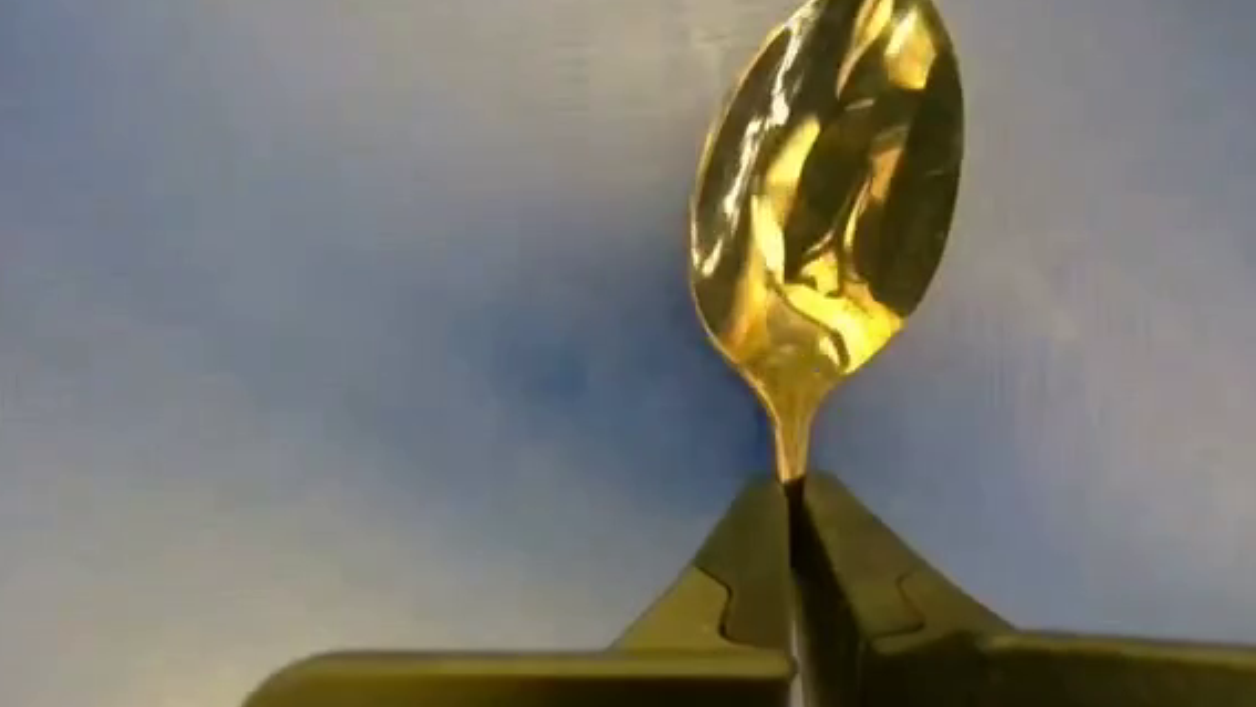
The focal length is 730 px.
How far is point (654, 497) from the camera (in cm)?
11.6
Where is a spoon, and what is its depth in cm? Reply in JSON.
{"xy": [831, 162], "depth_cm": 9.4}
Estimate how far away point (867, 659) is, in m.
0.062
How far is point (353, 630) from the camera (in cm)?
12.0
